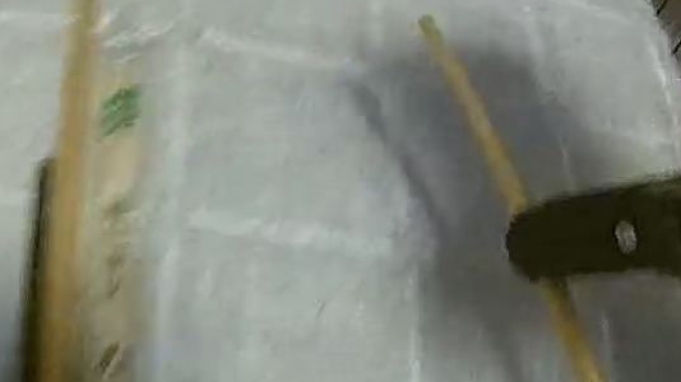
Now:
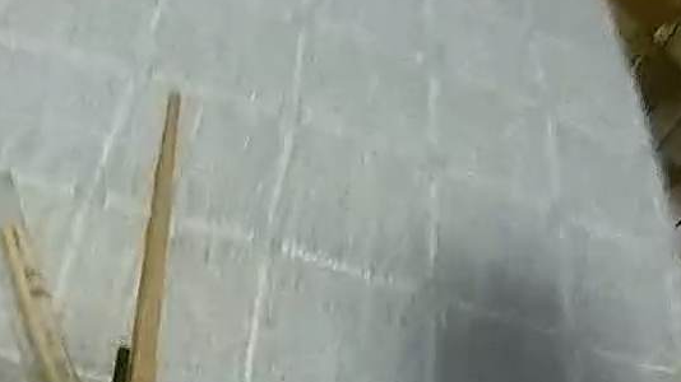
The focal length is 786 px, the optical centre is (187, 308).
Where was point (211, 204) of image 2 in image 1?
[117, 4]
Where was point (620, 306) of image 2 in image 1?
[603, 77]
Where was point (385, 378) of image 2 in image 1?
[344, 163]
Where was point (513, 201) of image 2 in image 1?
out of view
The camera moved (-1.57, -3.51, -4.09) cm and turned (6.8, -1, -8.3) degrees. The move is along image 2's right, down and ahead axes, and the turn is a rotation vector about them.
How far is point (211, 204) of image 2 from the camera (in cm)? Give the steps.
Same point in image 1: (117, 4)
Lens distortion: too large to triangulate
Depth by eye ~ 30.7 cm
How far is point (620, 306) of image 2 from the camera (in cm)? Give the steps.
Same point in image 1: (603, 77)
Lens distortion: too large to triangulate
Depth by eye ~ 32.9 cm
